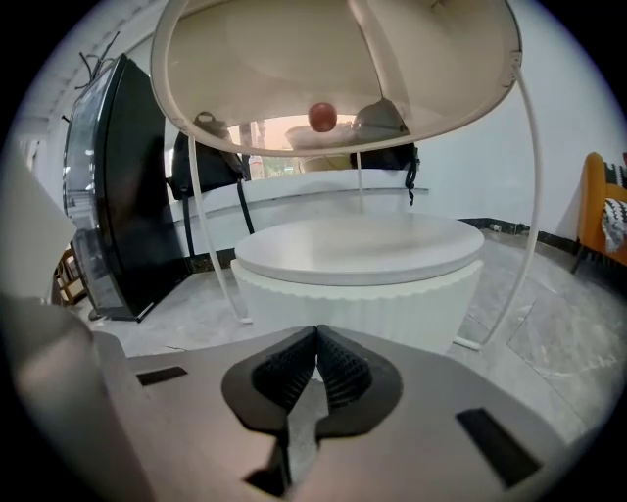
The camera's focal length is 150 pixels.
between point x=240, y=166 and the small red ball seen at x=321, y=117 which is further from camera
point x=240, y=166

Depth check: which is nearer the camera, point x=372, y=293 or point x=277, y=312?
point x=372, y=293

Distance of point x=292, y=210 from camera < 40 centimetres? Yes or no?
No.

